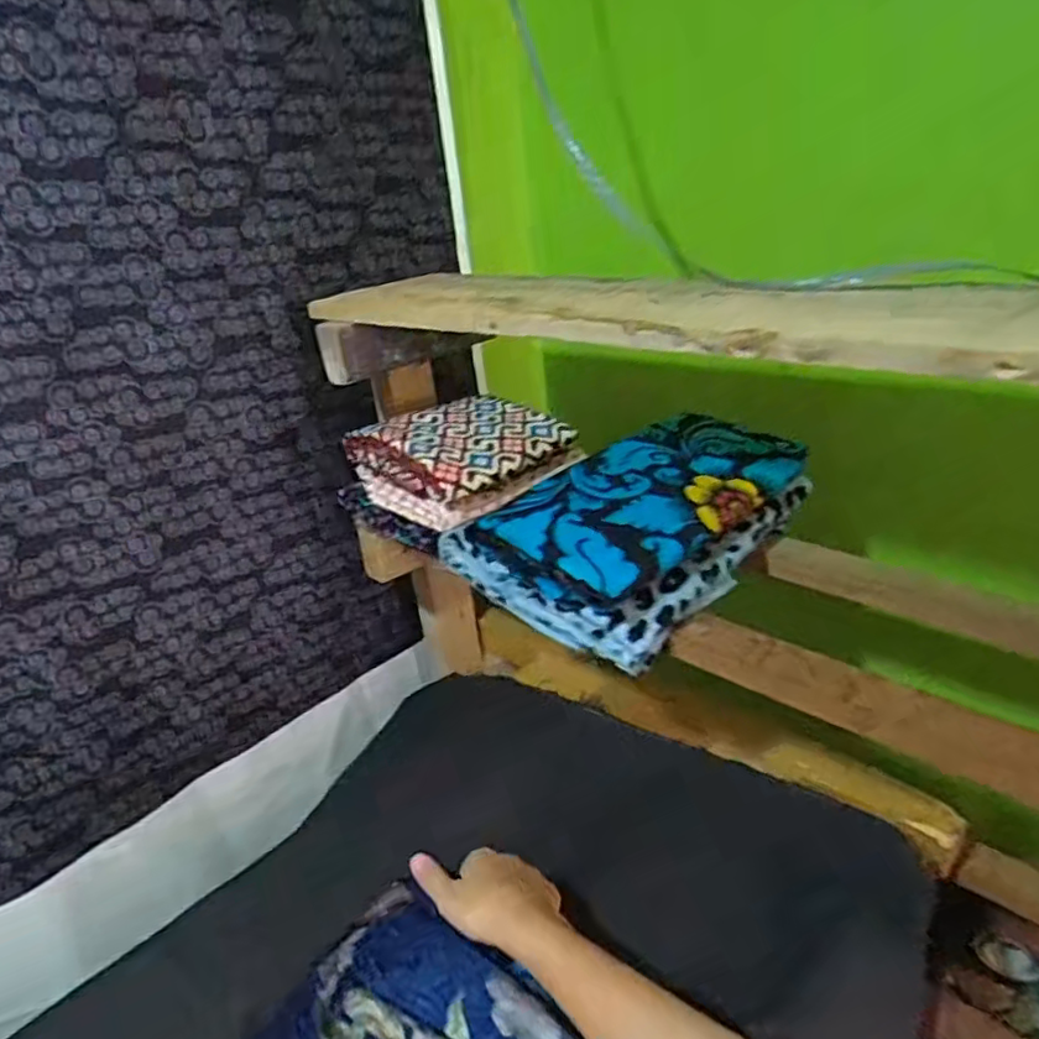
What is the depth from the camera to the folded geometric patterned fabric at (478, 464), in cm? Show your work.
Edge pixels: (369, 499), (574, 429)
Real span across the view: about 21.2 cm
Span in pixels = sqrt((574 - 369)^2 + (499 - 429)^2) = 217 px
Focal length: about 740 px
Depth = focal length * real span / span in pixels = 740 * 21.2 / 217 = 72.3 cm
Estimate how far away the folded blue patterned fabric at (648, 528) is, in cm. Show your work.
Edge pixels: (503, 609), (804, 446)
Real span across the view: about 29.3 cm
Span in pixels = sqrt((804 - 503)^2 + (609 - 446)^2) = 342 px
Depth = focal length * real span / span in pixels = 740 * 29.3 / 342 = 63.4 cm
